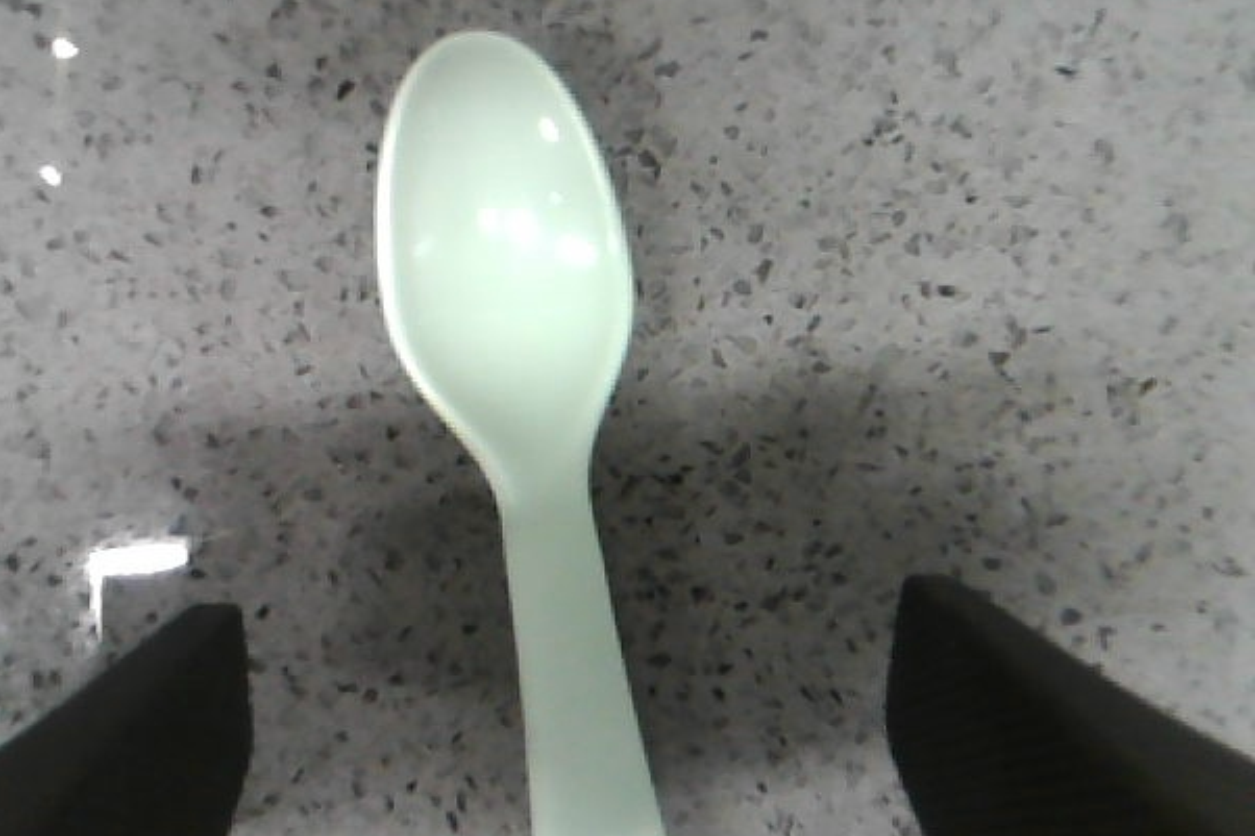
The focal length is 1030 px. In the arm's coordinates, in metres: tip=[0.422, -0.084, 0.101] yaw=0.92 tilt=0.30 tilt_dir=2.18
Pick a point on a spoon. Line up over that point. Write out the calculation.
Spoon: at (507, 284)
Where the gripper would land: (552, 611)
Error right in the picture ≈ -0.006 m
Error up in the picture ≈ 0.043 m
Picture right, in the arm's axes = (cos(yaw), sin(yaw)) = (cos(0.92), sin(0.92)) = (0.606, 0.796)
Picture up, in the arm's axes = (-sin(yaw), cos(yaw)) = (-0.796, 0.606)
Move = error right × picture right + error up × picture up = -0.006 × (0.606, 0.796) + 0.043 × (-0.796, 0.606) = (-0.038, 0.021) m
Goal = tip + move = (0.422, -0.084) + (-0.038, 0.021) = (0.384, -0.063) m
Length of the move = √((-0.038)² + 0.021²) = 0.043 m
Lined up already (within 0.02 m)? 0.043 ≥ 0.02, so no
